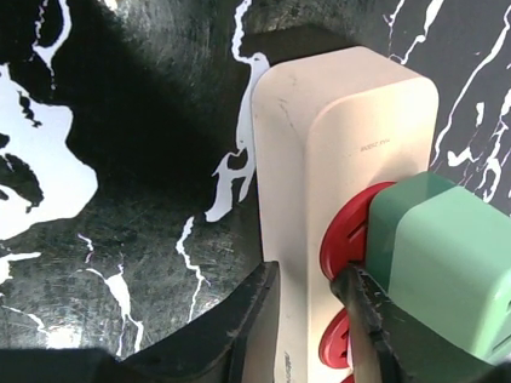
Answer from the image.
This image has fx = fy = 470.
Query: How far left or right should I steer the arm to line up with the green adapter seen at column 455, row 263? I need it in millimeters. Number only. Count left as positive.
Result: -35
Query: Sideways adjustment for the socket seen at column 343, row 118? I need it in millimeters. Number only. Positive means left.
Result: -8
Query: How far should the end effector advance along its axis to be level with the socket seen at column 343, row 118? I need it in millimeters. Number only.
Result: 13
